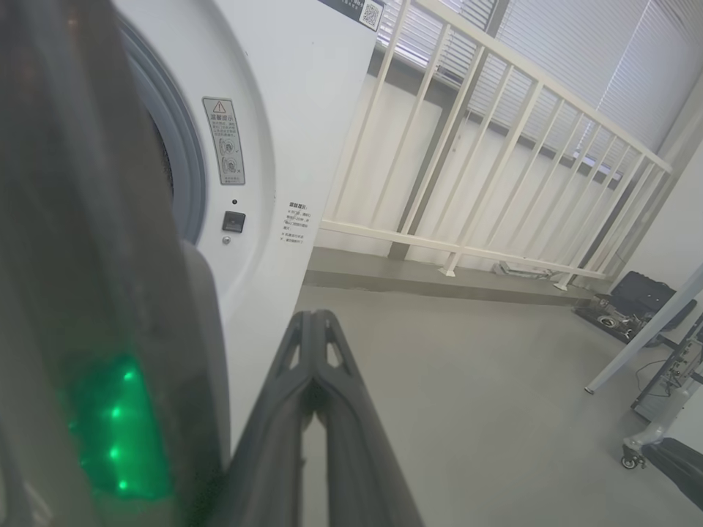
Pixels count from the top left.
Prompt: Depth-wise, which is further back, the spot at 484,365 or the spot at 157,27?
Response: spot at 484,365

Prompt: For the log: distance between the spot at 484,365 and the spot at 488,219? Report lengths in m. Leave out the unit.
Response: 0.77

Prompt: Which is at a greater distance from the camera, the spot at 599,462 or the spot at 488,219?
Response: spot at 488,219

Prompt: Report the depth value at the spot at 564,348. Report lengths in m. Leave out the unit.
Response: 1.53

